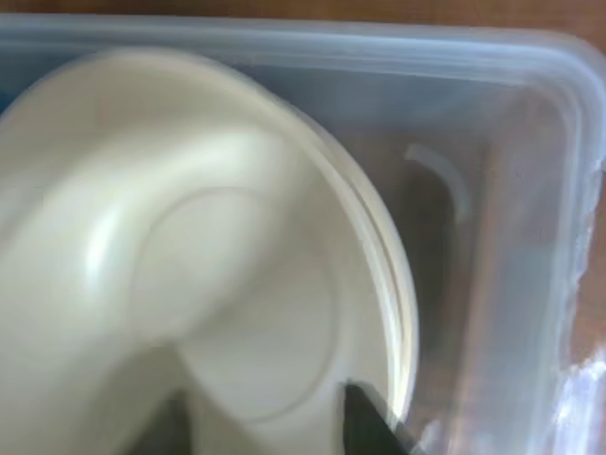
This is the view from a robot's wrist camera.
Query: What's the distance to the point at (x=95, y=184) from the camera position? No need to be exact. Answer in a sentence.
Result: It's about 8 inches away.
Query: Less than 3 inches between the lens and the point at (x=551, y=424)?
Result: no
Query: From this vantage point, how far off is the point at (x=508, y=315)? No need to be exact. Tell me briefly.
Result: Roughly 9 inches from the viewpoint.
